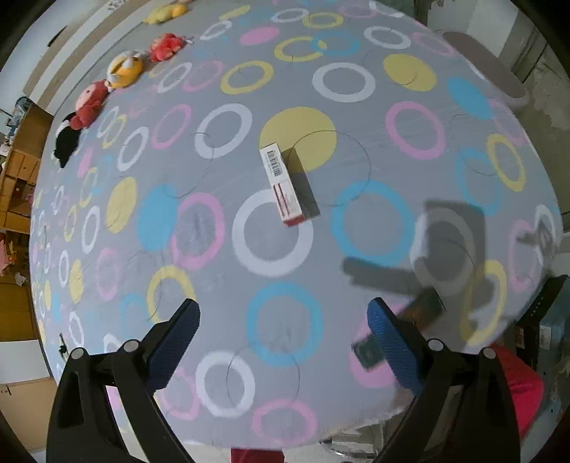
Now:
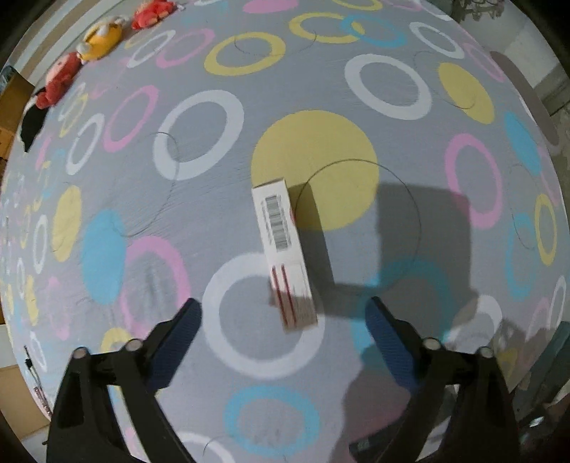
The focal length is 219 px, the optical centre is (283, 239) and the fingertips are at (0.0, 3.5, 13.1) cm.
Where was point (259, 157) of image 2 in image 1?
[263, 138]
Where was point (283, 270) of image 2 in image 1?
[279, 185]
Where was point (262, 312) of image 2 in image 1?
[272, 224]
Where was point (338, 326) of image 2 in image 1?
[322, 226]
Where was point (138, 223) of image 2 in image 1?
[187, 187]
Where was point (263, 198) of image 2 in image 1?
[266, 153]
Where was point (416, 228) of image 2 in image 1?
[367, 164]
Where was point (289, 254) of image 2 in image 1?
[282, 177]
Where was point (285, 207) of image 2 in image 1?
[278, 155]
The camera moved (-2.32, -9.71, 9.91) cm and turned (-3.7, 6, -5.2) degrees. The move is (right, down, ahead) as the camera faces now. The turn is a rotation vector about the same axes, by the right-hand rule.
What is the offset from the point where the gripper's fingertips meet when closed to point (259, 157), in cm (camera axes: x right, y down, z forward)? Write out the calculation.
Same point in image 1: (263, 138)
Lens distortion: too large to triangulate
Estimated depth ≈ 18.0 cm
Right of the camera ≈ -2.0 cm
Down from the camera ≈ -7.1 cm
Offset = (right, down, depth) - fingertips = (-2.0, -7.1, 18.0) - (0.0, 3.5, 13.1) = (-2.0, -10.6, 4.9) cm
Is that point where the fingertips would close? no
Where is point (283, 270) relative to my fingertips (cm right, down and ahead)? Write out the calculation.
Same point in image 1: (279, 185)
Lens distortion: small
With the camera's turn undone = (279, 185) rotated by (3.7, -6, 5.2) degrees = (261, 168)
Parallax in y = 168 - 270 = -102 px
Pixels from centre = 168 - 239 = -71 px
Depth = (focal length * move down - pixels from centre * move ahead) / parallax = (219 * (-9.71) - (-71) * 9.91) / (-102) = (-2126.49 - (-703.61)) / (-102) = -1422.88 / (-102) = 13.9 cm
Right of the camera = (x - centre x) * depth / focal length = (283 - 283) * 13.9 / 219 = 0.0 cm
Down from the camera = (y - centre y) * depth / focal length = (270 - 239) * 13.9 / 219 = 2.0 cm
Offset = (right, down, depth) - fingertips = (0.0, 2.0, 13.9) - (0.0, 3.5, 13.1) = (0.0, -1.5, 0.8) cm
Is that point where the fingertips would close? maybe
